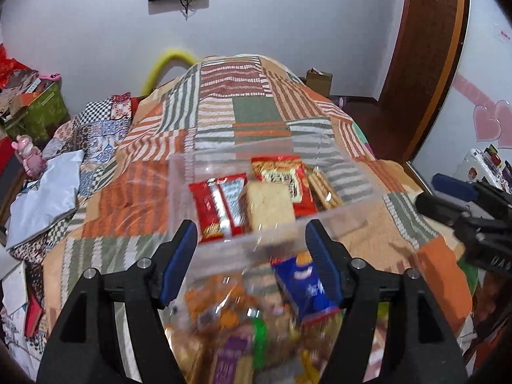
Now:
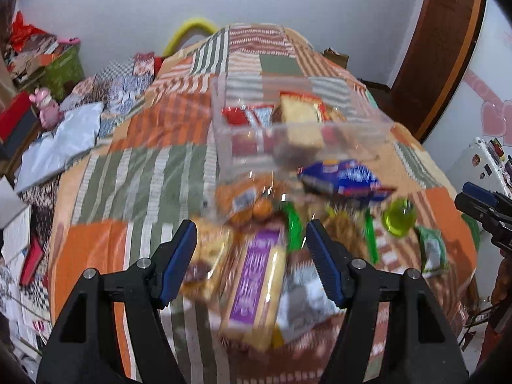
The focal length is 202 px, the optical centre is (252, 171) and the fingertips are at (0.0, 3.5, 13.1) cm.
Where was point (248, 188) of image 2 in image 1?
[213, 304]
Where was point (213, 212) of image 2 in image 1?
[184, 315]
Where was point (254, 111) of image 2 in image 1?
[222, 188]
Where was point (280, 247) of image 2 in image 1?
[247, 357]
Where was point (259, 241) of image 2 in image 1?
[228, 351]
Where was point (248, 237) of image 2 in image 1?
[219, 341]
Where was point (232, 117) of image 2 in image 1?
[199, 197]
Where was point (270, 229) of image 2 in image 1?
[239, 336]
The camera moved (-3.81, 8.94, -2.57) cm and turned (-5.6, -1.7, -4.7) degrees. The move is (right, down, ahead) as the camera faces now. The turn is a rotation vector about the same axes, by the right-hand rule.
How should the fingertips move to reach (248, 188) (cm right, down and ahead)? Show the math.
Same point in image 1: (213, 304)
Lens distortion: too large to triangulate
Depth ≈ 19.7 cm
Right of the camera = (x − centre x) × depth / focal length = (248 − 252) × 19.7 / 202 = -0.4 cm
Down from the camera = (y − centre y) × depth / focal length = (188 − 171) × 19.7 / 202 = 1.7 cm
From the fingertips = (right, down, depth) − fingertips = (-0.4, 1.7, 19.7) − (0.0, 3.5, 13.1) = (-0.4, -1.8, 6.6) cm
Is that point where the fingertips would close? no
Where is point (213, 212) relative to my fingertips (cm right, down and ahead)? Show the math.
Same point in image 1: (184, 315)
Lens distortion: too large to triangulate
Depth ≈ 21.9 cm
Right of the camera ≈ -4.4 cm
Down from the camera ≈ 4.5 cm
From the fingertips = (right, down, depth) − fingertips = (-4.4, 4.5, 21.9) − (0.0, 3.5, 13.1) = (-4.4, 1.0, 8.8) cm
Is that point where the fingertips would close? no
